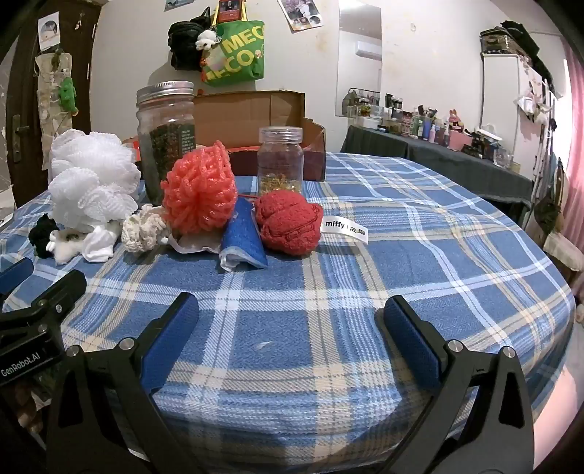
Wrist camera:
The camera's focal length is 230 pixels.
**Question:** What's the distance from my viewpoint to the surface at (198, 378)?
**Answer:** Around 7.0 cm.

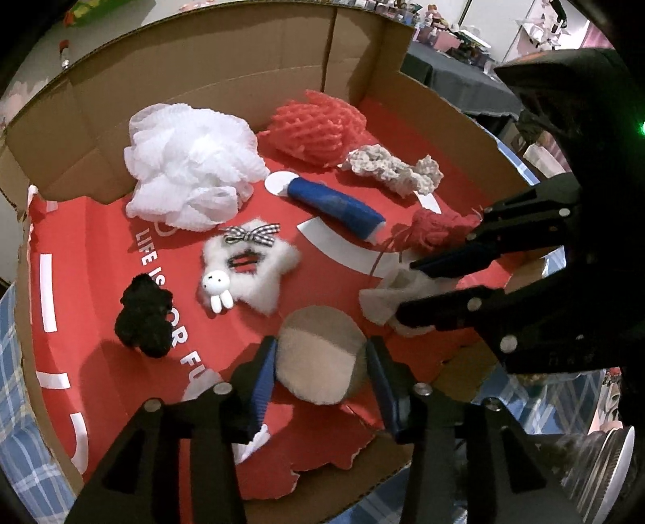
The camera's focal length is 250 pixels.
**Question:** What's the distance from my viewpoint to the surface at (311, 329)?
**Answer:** Around 12.3 cm.

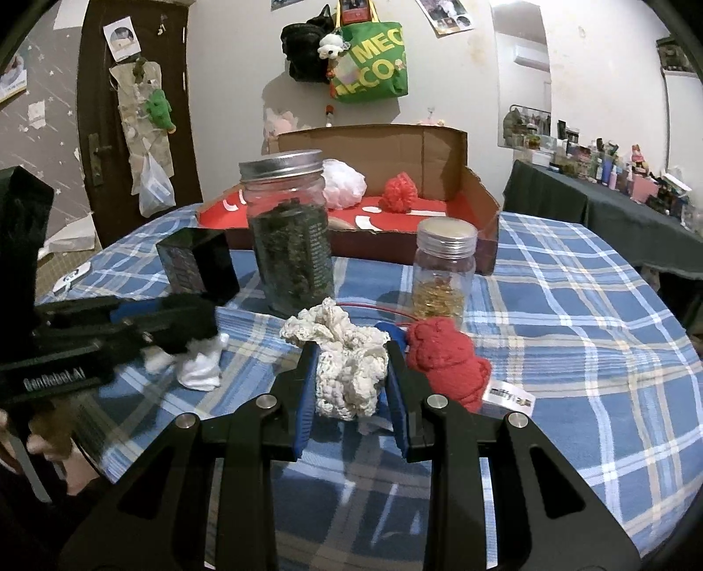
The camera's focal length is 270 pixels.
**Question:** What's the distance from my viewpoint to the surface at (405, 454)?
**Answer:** Around 6.5 cm.

